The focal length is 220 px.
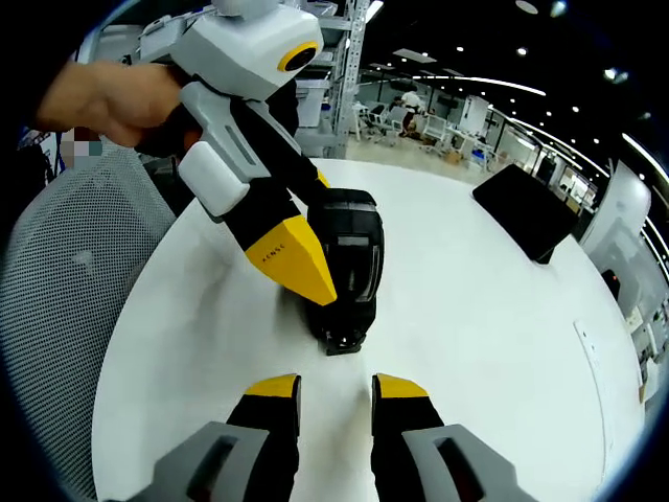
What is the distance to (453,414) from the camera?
11.7cm

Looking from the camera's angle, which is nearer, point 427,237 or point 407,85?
point 427,237

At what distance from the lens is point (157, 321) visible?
0.463 feet

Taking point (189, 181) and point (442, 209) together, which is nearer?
point (189, 181)

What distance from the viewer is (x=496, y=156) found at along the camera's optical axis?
350.2 centimetres

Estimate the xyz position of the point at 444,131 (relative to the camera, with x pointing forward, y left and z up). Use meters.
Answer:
(3.367, -2.064, 2.629)

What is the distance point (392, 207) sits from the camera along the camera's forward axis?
0.320 meters

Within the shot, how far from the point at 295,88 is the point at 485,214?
84.0cm

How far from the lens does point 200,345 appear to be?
137mm

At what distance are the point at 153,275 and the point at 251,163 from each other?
18.9 cm

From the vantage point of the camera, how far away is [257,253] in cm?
9.5

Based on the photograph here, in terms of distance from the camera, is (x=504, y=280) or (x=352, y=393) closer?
(x=352, y=393)

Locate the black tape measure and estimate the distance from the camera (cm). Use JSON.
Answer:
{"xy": [355, 261], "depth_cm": 12.4}

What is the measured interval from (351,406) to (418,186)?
40.3cm

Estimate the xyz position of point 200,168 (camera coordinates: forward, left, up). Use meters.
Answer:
(0.072, 0.057, 0.040)

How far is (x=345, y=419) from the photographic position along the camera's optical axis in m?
0.115

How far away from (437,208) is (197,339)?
373mm

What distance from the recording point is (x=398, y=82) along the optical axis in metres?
3.692
